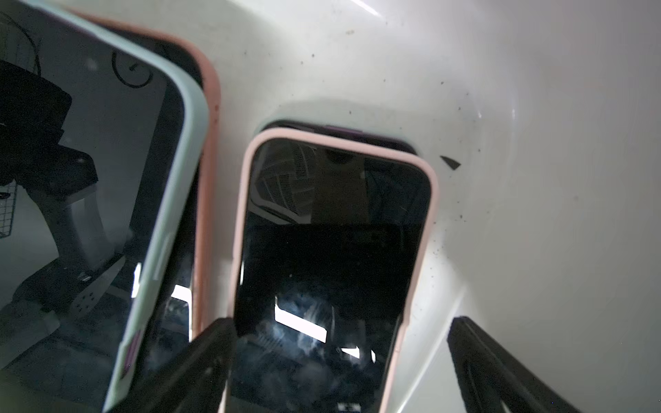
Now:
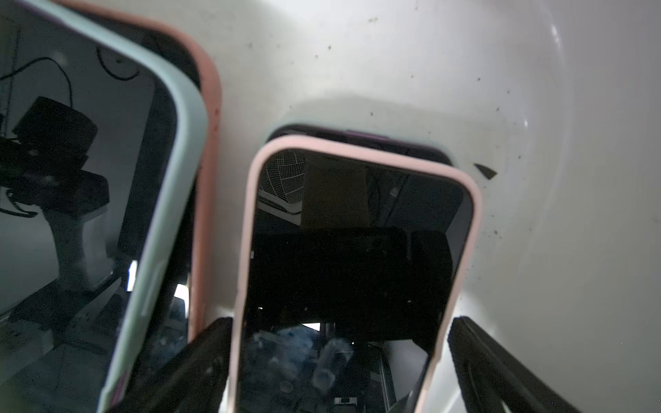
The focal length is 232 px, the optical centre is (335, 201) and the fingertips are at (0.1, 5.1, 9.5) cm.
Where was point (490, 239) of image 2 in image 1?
[456, 223]
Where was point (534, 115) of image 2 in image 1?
[490, 114]
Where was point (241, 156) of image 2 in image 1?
[236, 148]
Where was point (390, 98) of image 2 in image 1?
[366, 99]
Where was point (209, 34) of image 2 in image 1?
[210, 44]
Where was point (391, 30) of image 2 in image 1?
[367, 41]
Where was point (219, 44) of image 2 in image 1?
[218, 51]
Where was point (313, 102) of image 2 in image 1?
[299, 102]
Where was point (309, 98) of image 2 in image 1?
[296, 98]
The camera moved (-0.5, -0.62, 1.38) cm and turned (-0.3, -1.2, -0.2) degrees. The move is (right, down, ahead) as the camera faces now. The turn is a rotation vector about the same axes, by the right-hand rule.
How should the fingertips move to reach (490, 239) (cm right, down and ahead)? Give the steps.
Match in image 1: (456, 223)
Lens distortion: small
Corrected for the turn = (456, 223) rotated by (0.3, 1.2, 0.2) degrees = (462, 222)
Shift in x = 462 - 490 = -28 px
Pixels from centre = 462 - 335 = 127 px
Depth = (focal length × move right - pixels from centre × move ahead) / shift = (232 × (-0.5) - 127 × 1.38) / (-28) = (-116 - 175.26) / (-28) = -291.26 / (-28) = 10.4 cm
Right of the camera = (x - centre x) × depth / focal length = (490 - 335) × 10.4 / 232 = 6.9 cm
Down from the camera = (y - centre y) × depth / focal length = (239 - 201) × 10.4 / 232 = 1.7 cm
From the fingertips = (right, down, depth) - fingertips = (6.9, 1.7, 10.4) - (0.1, 5.1, 9.5) = (6.8, -3.4, 0.9) cm
Between the fingers? no
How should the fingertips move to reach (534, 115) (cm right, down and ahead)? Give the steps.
Match in image 1: (490, 114)
Lens distortion: small
Corrected for the turn = (490, 114) rotated by (0.3, 1.2, 0.2) degrees = (498, 112)
Shift in x = 498 - 534 = -36 px
Pixels from centre = 498 - 335 = 163 px
Depth = (focal length × move right - pixels from centre × move ahead) / shift = (232 × (-0.5) - 163 × 1.38) / (-36) = (-116 - 224.94) / (-36) = -340.94 / (-36) = 9.5 cm
Right of the camera ≈ 8.1 cm
Down from the camera ≈ -3.3 cm
From the fingertips = (right, down, depth) - fingertips = (8.1, -3.3, 9.5) - (0.1, 5.1, 9.5) = (8.0, -8.4, 0.0) cm
Between the fingers? no
